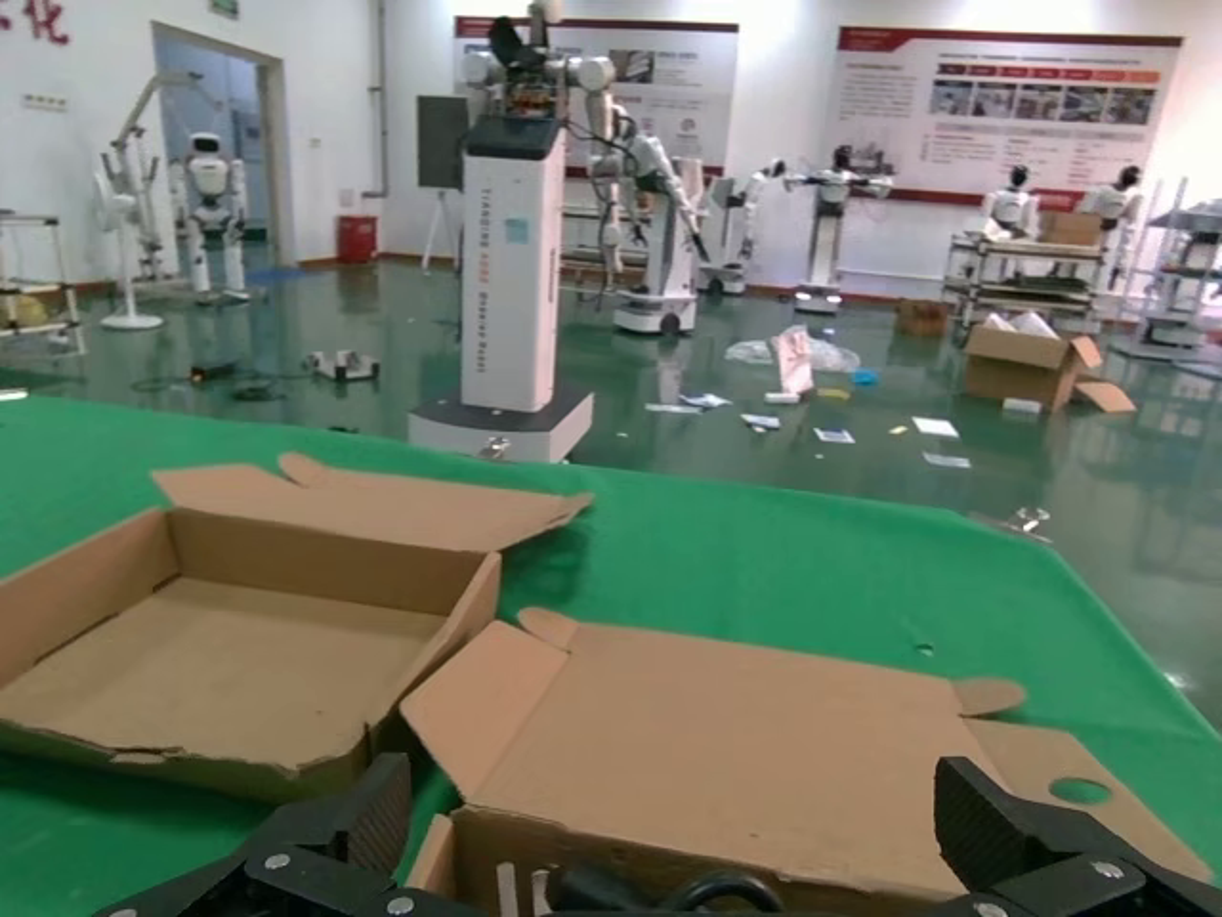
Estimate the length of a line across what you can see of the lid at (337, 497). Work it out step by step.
Actual size ≈ 30.7 cm
Opposite edges: (155, 473), (555, 527)
Apparent size = √((555 − 155)² + (527 − 473)²) = 404 px
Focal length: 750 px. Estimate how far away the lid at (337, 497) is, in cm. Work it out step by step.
Depth = focal length × actual size / apparent size = 750 × 30.7 / 404 = 57.0 cm
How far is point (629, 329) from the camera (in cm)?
567.1
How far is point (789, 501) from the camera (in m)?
0.75
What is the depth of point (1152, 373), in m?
5.54
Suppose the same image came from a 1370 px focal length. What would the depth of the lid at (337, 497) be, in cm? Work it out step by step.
Depth = focal length × actual size / apparent size = 1370 × 30.7 / 404 = 104.1 cm
